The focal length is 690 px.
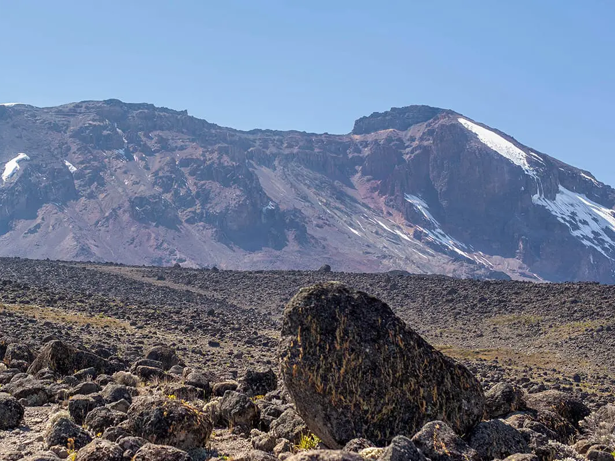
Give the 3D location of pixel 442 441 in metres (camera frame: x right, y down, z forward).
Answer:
(1.51, 2.37, 7.87)

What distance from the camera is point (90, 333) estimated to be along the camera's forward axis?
3281 centimetres

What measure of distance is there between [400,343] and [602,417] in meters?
5.84

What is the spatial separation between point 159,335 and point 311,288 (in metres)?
27.3

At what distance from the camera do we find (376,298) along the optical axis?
10.2 meters

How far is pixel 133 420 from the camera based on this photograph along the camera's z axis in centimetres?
914

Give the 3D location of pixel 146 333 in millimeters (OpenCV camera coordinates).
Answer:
(-8536, 5504, 35937)

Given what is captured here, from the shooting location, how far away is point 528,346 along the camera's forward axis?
47894 mm

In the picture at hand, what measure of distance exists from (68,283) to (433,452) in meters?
63.1

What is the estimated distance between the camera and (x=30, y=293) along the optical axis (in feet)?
149

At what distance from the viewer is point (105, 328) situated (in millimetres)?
35506

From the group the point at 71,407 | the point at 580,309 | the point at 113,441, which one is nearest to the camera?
the point at 113,441

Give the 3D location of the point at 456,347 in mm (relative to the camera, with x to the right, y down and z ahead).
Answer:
(10530, 8295, 49880)

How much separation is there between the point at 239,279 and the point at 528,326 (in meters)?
33.4

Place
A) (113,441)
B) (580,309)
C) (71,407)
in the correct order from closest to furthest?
(113,441), (71,407), (580,309)

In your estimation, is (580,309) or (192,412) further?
(580,309)

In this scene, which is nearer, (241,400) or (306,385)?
(306,385)

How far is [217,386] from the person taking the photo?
47.0ft

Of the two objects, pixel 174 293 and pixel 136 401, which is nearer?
pixel 136 401

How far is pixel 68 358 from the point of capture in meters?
16.2

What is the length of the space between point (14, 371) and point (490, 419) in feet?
32.7

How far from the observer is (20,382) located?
12844 mm

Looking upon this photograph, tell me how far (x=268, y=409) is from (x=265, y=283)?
62004 mm
